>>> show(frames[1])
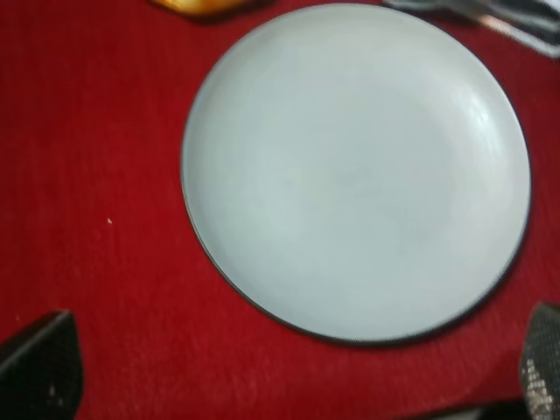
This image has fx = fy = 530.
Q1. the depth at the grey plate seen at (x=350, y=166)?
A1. 0.351 m

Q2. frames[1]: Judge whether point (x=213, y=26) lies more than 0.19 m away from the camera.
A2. yes

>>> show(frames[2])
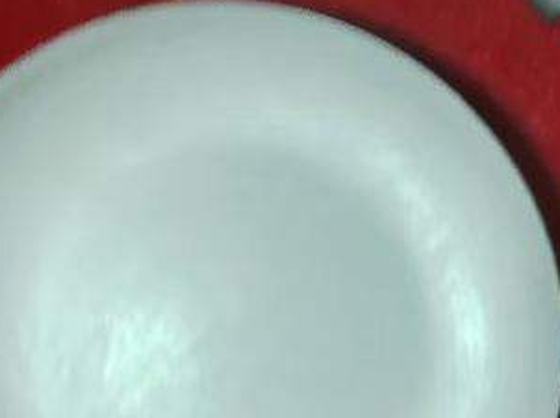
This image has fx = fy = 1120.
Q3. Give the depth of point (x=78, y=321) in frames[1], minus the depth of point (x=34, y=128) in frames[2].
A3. -0.052 m

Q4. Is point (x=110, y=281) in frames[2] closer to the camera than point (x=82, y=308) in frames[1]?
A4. no

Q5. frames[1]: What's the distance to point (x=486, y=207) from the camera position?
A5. 0.342 m

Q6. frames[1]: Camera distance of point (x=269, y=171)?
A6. 0.345 m

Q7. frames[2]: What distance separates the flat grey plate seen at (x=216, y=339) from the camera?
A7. 0.373 m

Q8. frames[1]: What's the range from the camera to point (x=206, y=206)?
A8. 0.329 m

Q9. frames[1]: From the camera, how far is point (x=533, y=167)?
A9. 0.365 m

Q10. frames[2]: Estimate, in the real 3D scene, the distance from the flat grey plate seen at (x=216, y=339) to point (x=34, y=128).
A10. 0.090 m

